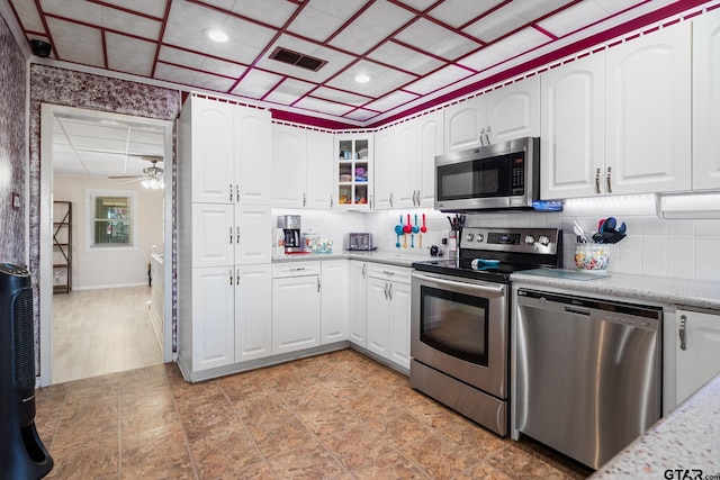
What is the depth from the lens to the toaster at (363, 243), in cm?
431.2
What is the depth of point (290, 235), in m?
3.906
